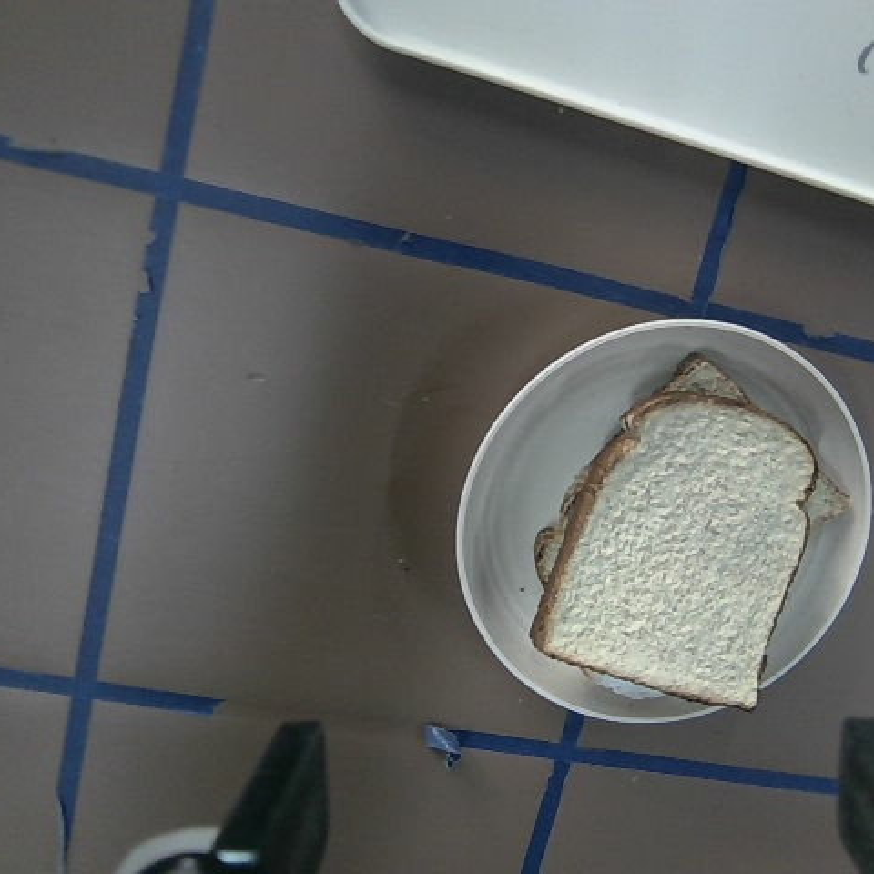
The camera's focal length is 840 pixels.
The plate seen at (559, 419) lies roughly 245mm from the fingertips.
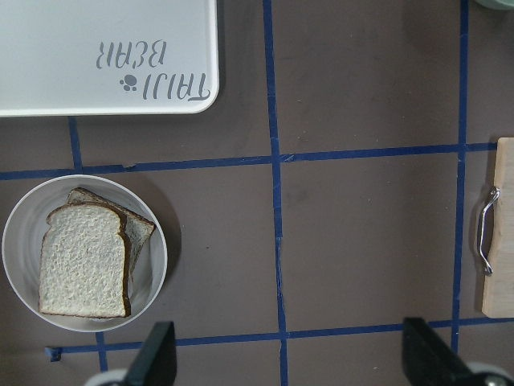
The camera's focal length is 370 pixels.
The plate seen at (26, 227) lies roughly 423mm from the fingertips.
